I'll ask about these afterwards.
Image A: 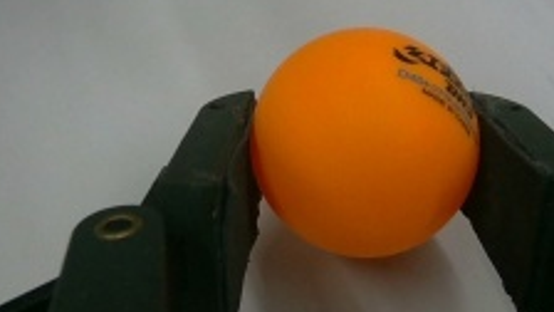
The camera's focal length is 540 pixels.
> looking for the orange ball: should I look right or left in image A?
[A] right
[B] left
A
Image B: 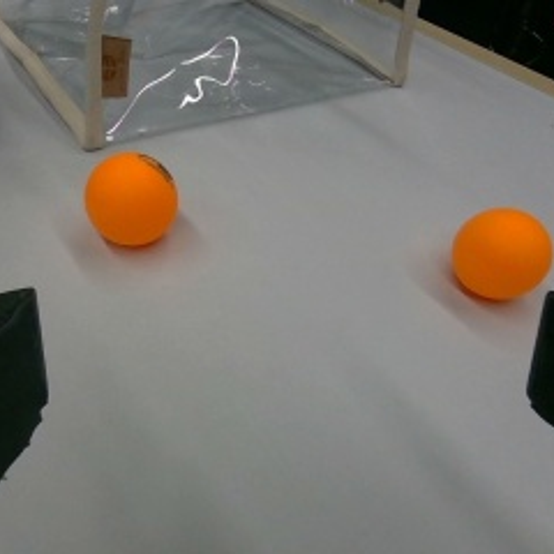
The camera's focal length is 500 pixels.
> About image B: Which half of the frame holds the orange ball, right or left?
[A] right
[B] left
B
